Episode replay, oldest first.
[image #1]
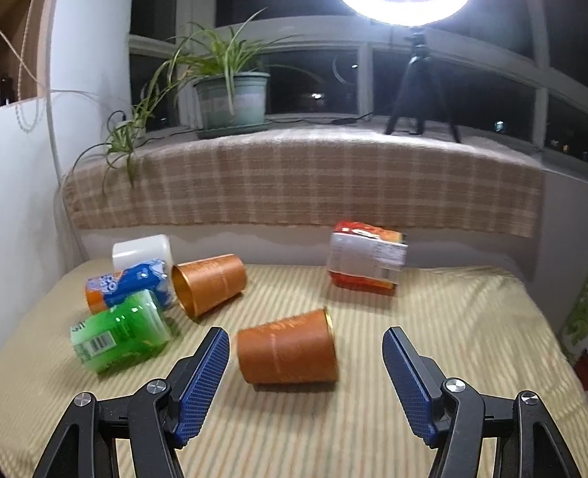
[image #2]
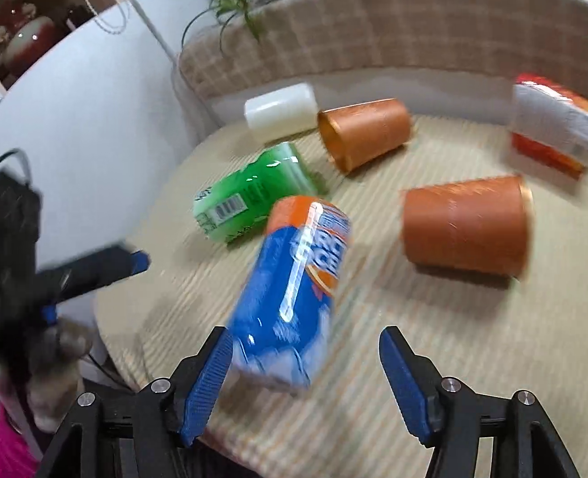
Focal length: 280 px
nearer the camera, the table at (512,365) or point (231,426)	the table at (512,365)
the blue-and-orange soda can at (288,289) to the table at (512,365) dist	155 millimetres
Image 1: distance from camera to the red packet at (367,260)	325 millimetres
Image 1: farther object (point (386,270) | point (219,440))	point (386,270)
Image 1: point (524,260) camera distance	385 millimetres
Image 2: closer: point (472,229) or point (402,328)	point (472,229)
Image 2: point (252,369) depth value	137 millimetres
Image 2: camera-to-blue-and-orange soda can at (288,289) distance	156 millimetres
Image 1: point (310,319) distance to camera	226 millimetres
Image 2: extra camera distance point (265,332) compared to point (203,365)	57 millimetres
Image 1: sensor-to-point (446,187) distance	352 millimetres
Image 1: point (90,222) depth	471 millimetres
